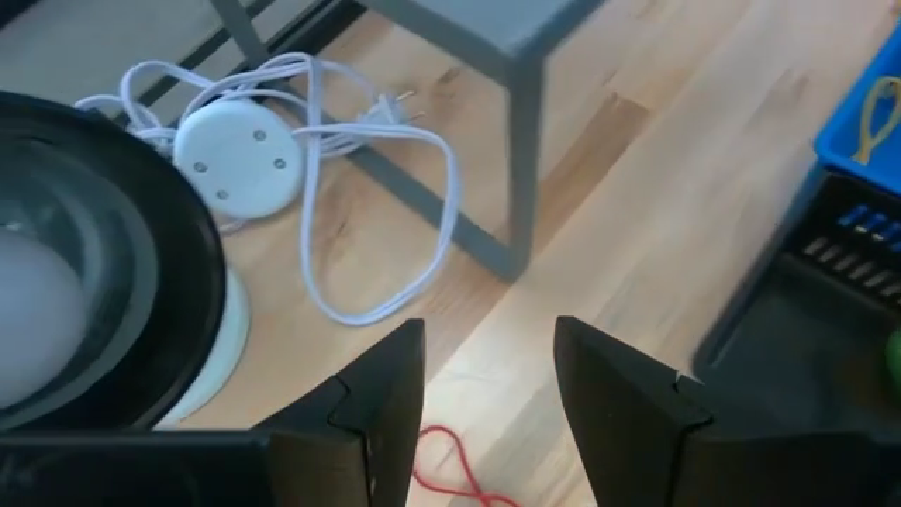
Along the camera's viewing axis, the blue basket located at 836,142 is 19.6 centimeters out.
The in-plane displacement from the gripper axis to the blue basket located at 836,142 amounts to 15.6 centimeters to the right and 3.5 centimeters up.
